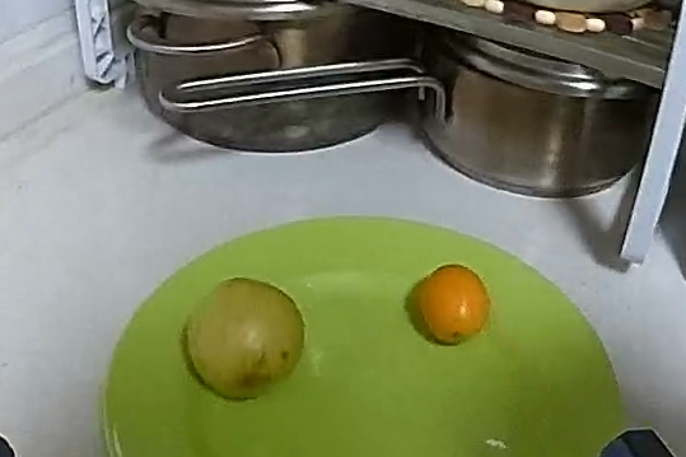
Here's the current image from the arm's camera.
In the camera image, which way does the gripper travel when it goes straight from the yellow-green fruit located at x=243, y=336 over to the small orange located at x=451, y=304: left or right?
right

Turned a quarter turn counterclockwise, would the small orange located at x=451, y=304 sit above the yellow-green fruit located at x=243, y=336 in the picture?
yes

